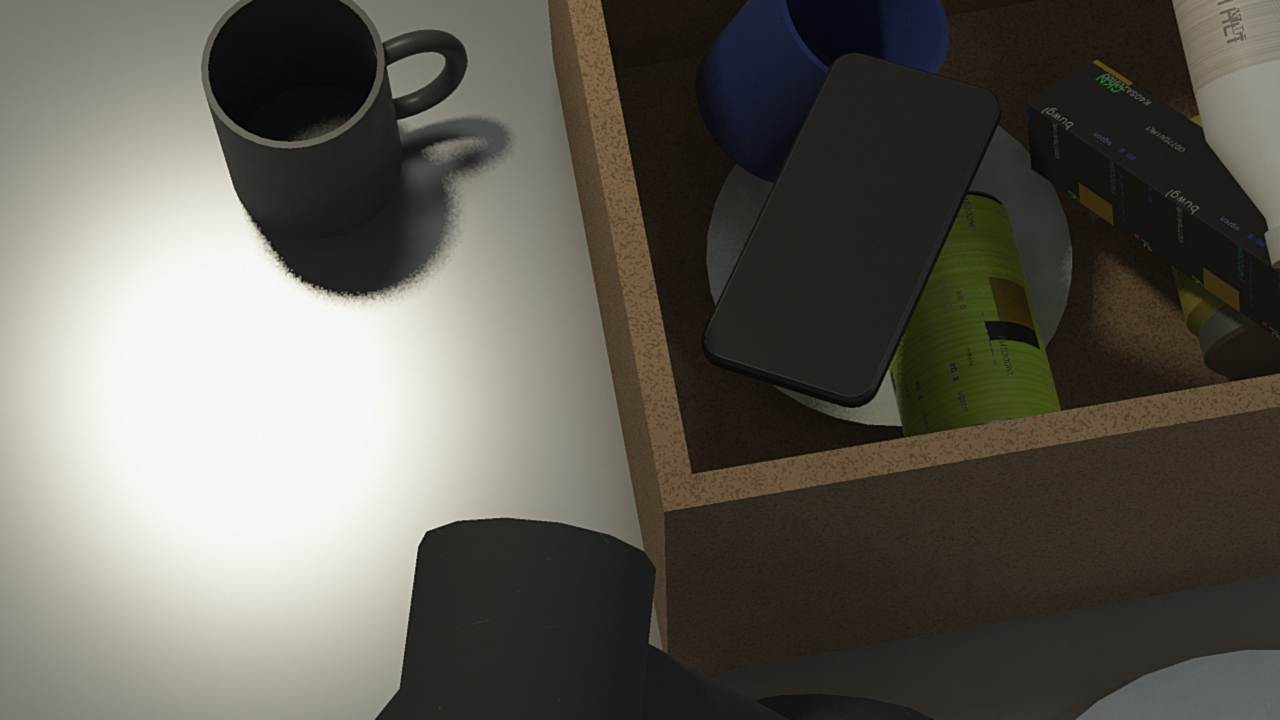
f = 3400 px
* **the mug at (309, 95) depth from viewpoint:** 1.55 m.
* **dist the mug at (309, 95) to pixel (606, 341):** 0.18 m.
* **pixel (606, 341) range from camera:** 1.49 m.
